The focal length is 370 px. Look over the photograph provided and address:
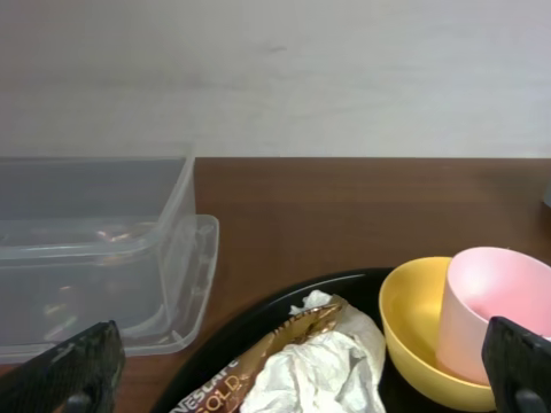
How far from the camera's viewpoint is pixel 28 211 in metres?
0.442

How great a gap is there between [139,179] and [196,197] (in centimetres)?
10.4

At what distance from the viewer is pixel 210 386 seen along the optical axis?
0.249 meters

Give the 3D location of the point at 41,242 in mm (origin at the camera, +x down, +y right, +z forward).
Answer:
(40, -259, 435)

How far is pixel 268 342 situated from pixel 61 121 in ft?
1.729

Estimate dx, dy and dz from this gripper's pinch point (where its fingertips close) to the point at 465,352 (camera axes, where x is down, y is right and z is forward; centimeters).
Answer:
(5.7, 11.1, 12.7)

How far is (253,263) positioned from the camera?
386 mm

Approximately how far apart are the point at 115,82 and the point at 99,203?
233mm

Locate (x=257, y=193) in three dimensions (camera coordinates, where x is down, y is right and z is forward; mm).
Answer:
(-18, -23, 514)

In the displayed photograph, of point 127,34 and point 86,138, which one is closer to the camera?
point 127,34

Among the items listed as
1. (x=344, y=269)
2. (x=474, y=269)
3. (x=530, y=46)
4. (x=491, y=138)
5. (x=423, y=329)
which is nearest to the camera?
(x=474, y=269)

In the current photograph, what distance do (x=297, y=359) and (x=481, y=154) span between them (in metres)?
0.524

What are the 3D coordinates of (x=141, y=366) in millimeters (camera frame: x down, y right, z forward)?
(119, -99, 285)

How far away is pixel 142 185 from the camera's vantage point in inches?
16.47

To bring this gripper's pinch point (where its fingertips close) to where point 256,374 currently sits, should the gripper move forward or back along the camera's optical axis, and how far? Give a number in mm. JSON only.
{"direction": "forward", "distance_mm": 156}

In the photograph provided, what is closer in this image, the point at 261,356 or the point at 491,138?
the point at 261,356

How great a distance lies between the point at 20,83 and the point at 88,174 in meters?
0.288

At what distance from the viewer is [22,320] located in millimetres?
299

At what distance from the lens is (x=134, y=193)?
0.425 m

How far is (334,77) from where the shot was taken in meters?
0.558

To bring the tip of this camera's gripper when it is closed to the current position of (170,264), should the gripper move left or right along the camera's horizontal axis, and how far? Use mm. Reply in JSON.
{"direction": "left", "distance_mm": 90}

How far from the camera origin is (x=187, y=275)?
361 mm

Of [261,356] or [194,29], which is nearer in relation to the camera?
[261,356]

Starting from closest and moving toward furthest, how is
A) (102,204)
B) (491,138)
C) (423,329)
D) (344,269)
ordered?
(423,329) < (344,269) < (102,204) < (491,138)

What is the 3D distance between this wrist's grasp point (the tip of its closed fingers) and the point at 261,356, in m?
0.183

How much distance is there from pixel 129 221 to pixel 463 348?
36.4 centimetres

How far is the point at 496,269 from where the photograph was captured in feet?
0.798
